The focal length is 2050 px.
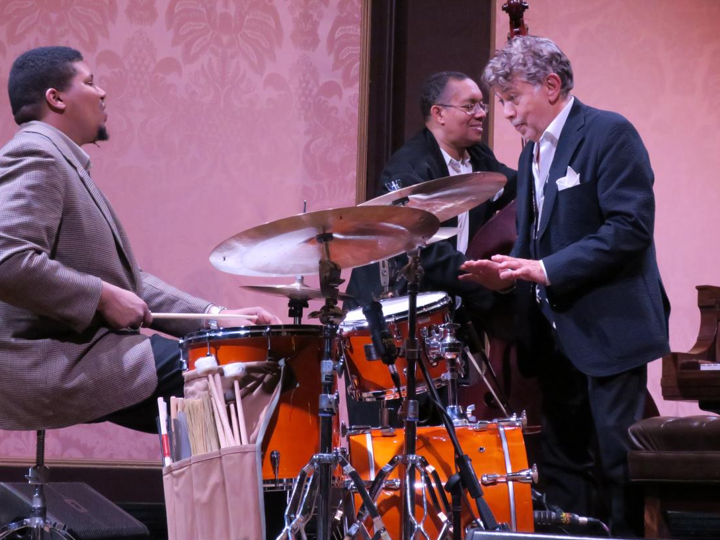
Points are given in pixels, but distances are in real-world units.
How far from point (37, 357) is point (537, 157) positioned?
77.8 inches

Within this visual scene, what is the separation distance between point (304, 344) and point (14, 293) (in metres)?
0.78

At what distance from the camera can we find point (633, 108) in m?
9.71

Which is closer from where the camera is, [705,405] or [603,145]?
[603,145]

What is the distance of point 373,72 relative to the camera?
9.15 meters

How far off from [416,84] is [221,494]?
4463 millimetres

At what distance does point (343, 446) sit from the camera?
5.71m

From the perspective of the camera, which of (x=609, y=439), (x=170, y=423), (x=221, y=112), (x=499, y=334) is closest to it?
(x=170, y=423)

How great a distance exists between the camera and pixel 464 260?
717 centimetres

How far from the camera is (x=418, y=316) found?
5.58m

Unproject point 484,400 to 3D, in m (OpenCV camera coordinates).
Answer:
(0.42, 0.44, 6.91)

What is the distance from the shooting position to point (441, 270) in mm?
7077

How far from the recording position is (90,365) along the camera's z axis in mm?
5417

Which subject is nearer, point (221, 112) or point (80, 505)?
point (80, 505)

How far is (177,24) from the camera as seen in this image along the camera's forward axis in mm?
9068

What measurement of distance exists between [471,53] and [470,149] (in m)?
1.06

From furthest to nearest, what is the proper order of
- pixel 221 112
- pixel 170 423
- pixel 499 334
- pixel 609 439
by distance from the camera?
1. pixel 221 112
2. pixel 499 334
3. pixel 609 439
4. pixel 170 423

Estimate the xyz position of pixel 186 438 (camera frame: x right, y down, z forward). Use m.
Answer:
(-0.42, 0.40, 4.89)

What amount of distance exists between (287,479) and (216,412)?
0.97 ft

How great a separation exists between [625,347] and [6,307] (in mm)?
1750

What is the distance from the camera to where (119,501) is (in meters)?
8.55

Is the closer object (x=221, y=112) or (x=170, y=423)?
(x=170, y=423)

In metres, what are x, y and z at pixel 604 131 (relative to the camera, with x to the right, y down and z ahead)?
(0.73, -0.41, 6.13)
